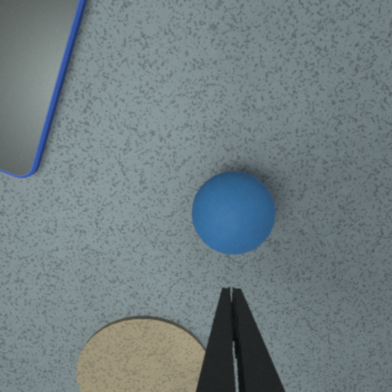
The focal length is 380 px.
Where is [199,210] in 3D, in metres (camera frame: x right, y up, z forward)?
(0.002, -0.008, 0.204)

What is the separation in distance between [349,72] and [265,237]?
10.7 cm

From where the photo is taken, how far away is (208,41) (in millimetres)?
214

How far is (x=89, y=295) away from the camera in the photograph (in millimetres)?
262

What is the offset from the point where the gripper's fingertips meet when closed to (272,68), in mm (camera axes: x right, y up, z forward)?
(29, 115, 57)

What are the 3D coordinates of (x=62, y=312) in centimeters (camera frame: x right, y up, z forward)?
(-9.1, -8.0, 26.7)

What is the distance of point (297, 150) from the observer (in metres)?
0.231

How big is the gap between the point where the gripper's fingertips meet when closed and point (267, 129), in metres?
0.110

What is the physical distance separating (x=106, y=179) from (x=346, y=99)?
0.152m

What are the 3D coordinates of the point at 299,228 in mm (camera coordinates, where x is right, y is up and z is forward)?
(68, -21, 246)

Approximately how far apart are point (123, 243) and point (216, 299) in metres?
0.074

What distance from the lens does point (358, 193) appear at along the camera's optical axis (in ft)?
0.782

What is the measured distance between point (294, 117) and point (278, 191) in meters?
0.047

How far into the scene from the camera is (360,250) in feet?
0.819

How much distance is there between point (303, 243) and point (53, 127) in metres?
0.172

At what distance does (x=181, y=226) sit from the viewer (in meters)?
0.247

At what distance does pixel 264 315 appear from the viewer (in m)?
0.265

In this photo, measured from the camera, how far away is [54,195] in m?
0.242

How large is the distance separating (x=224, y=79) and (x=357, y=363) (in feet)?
0.733

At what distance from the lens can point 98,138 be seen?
231 millimetres
